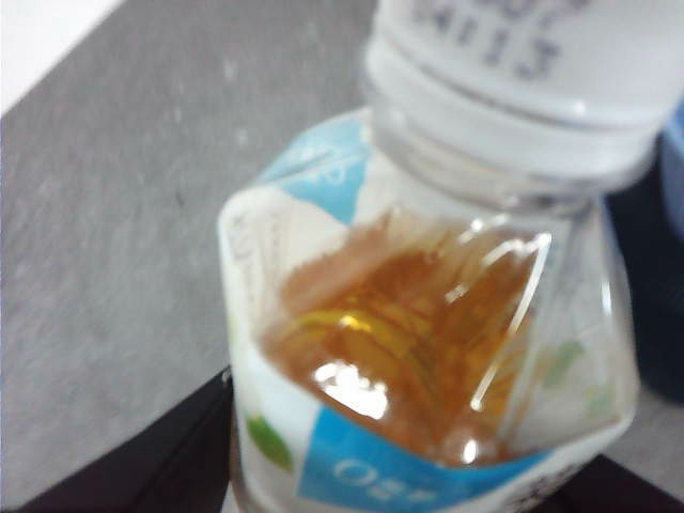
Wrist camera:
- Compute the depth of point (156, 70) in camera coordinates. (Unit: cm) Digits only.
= 46.9
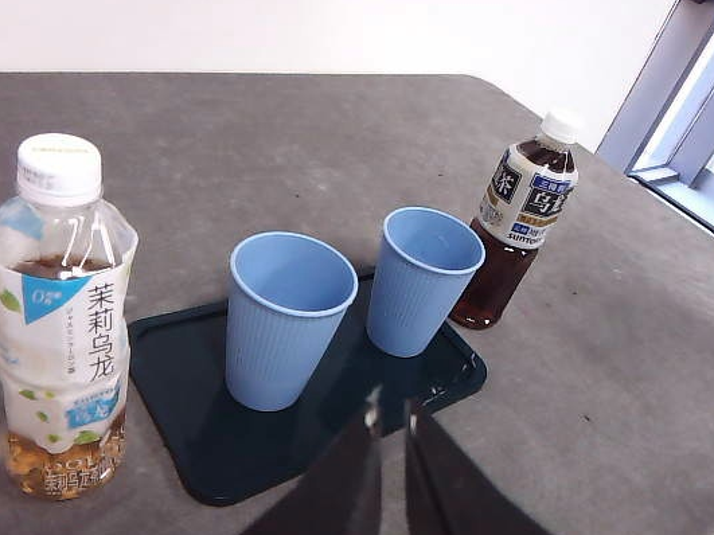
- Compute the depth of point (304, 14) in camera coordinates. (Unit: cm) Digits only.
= 91.7
